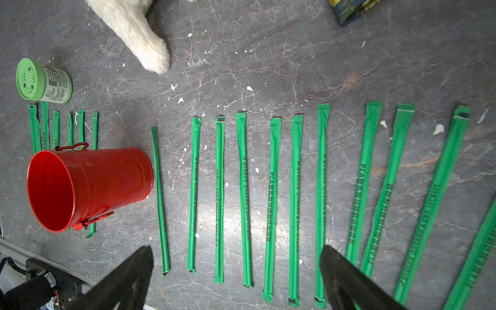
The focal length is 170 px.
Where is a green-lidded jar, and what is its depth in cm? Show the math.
Pixel: (44, 83)
Opposite edges: (37, 100), (49, 66)
Span in pixels = √((49 - 37)² + (100 - 66)²) = 36 px
True span ≈ 6.5 cm
Depth = focal length × true span / span in pixels = 170 × 6.5 / 36 = 30.7 cm
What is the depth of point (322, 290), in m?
0.225
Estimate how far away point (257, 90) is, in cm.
23.4
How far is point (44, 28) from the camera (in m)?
0.366
